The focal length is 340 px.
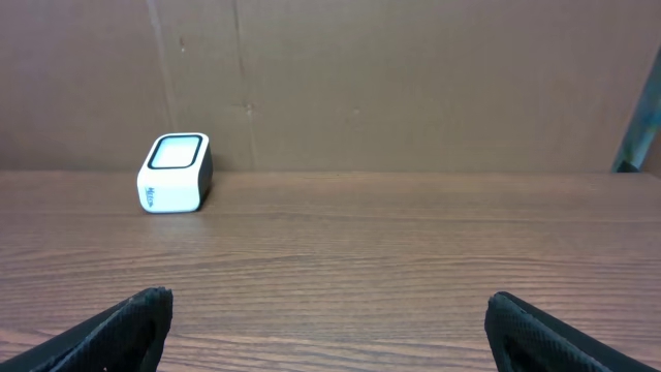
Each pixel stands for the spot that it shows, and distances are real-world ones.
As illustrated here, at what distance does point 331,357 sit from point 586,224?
40.8cm

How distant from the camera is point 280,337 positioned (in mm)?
302

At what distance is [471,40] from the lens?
1.719 feet

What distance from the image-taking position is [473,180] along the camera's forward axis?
591 mm

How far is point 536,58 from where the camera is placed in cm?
52.8

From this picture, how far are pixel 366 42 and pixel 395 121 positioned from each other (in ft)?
0.458

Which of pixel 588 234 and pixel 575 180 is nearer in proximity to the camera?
pixel 588 234

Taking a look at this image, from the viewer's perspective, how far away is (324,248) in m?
0.419

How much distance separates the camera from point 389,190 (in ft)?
1.836

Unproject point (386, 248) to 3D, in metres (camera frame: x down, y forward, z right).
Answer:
(0.080, 0.417, 0.074)

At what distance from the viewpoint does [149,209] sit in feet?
1.631

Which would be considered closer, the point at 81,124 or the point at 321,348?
the point at 321,348

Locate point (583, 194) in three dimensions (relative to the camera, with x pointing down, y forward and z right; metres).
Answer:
(0.017, 0.537, 0.414)

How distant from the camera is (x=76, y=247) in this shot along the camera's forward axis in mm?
429

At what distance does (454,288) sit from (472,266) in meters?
0.049

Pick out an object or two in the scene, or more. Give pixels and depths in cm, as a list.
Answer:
- scanner [174, 173]: 48.8 cm

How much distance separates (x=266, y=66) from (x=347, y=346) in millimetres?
450

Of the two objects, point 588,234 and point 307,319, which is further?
point 588,234
